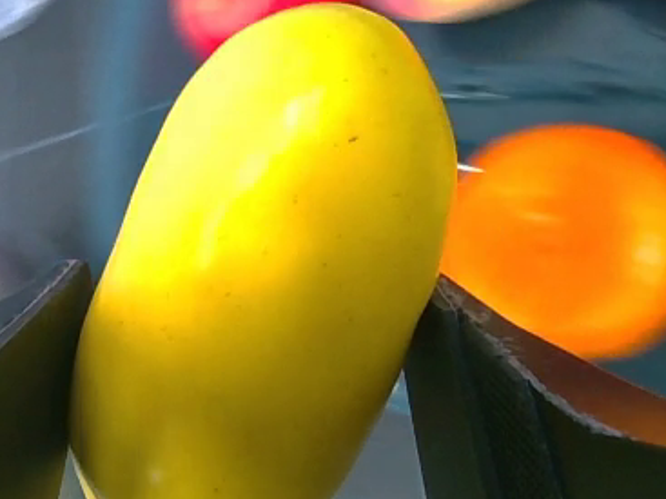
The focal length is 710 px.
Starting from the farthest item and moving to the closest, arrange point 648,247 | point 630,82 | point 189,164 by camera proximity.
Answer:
point 630,82 → point 648,247 → point 189,164

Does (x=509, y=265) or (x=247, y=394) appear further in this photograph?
(x=509, y=265)

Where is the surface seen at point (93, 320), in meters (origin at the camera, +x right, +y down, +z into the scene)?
(-0.039, 0.011, 0.113)

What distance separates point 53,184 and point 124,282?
39.2 centimetres

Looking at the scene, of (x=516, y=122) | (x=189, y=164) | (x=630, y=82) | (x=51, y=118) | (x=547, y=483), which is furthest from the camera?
(x=51, y=118)

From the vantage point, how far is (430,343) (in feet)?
0.414

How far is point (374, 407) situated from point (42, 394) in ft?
0.176

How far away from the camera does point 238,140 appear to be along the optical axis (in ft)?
0.321

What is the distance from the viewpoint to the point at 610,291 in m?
0.231

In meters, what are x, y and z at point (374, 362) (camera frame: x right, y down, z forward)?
(0.006, 0.017, 0.113)

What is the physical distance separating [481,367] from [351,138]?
36mm

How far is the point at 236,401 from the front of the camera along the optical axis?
0.103 m

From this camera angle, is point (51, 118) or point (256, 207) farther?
point (51, 118)

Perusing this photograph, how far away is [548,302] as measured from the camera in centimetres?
23.8

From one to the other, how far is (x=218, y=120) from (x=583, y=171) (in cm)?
16.9

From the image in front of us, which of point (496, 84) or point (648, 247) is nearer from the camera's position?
point (648, 247)

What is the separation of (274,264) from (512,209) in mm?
162

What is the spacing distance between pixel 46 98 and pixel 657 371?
0.405 metres

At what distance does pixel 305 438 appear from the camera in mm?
110

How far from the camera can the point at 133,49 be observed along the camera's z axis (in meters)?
0.331

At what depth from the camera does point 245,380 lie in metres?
0.102

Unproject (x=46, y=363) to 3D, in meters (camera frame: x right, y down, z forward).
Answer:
(-0.046, 0.018, 0.110)

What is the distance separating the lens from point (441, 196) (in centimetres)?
11.3
